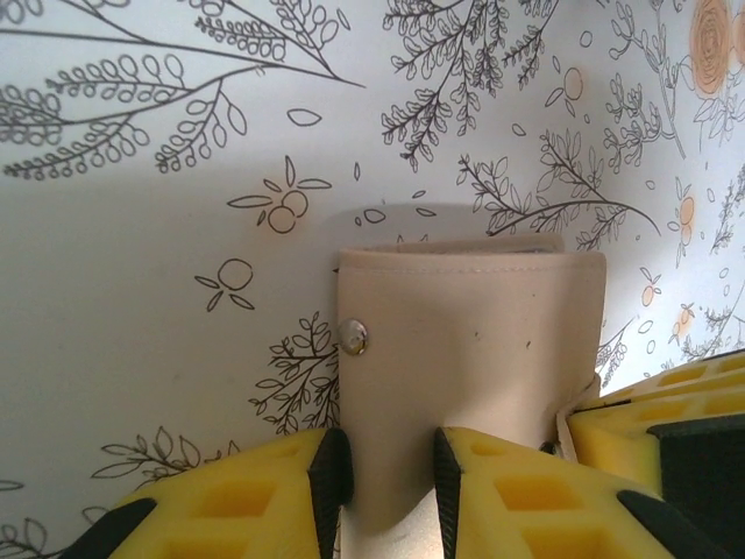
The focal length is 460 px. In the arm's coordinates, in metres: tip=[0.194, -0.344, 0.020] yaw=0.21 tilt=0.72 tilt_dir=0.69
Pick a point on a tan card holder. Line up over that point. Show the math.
Tan card holder: pixel (466, 339)
Going straight down, the gripper lands at: (385, 446)
Gap right in the picture ≈ 0.012 m
Gap up in the picture ≈ 0.023 m
Picture right, in the arm's axes = (cos(yaw), sin(yaw)) = (cos(0.21), sin(0.21)) = (0.978, 0.208)
Picture up, in the arm's axes = (-sin(yaw), cos(yaw)) = (-0.208, 0.978)
Move = gap right * picture right + gap up * picture up = 0.012 * (0.978, 0.208) + 0.023 * (-0.208, 0.978) = (0.007, 0.025) m
New position = tip + move = (0.194, -0.344) + (0.007, 0.025) = (0.201, -0.319) m
Distance to move = sqrt(0.007^2 + 0.025^2) = 0.026 m
Lined up before moving (within 0.02 m)? 0.026 >= 0.02, so no
